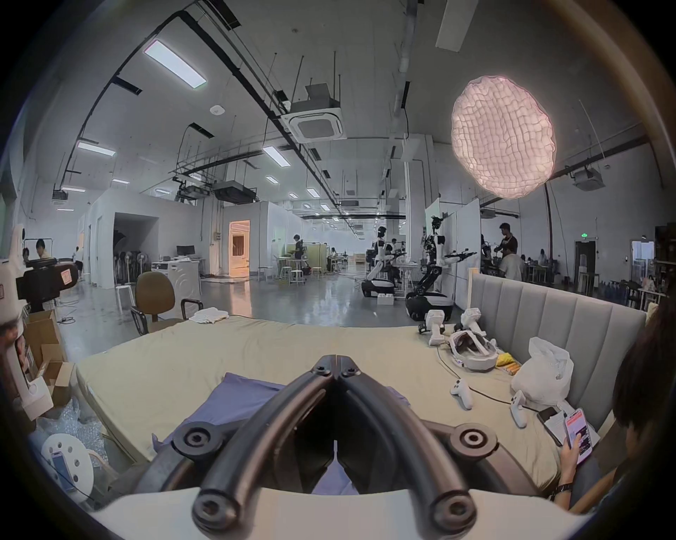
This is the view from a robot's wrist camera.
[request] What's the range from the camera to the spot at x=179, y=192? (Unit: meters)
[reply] 5.644 meters.
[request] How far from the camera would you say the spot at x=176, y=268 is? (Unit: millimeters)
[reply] 2135 millimeters.
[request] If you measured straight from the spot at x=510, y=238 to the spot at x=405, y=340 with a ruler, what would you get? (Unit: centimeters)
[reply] 408.5 centimeters.
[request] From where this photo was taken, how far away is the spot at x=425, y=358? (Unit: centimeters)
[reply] 80.5 centimeters.
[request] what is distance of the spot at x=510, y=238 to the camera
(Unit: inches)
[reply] 125.1 inches.
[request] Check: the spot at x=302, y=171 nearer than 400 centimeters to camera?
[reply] No.
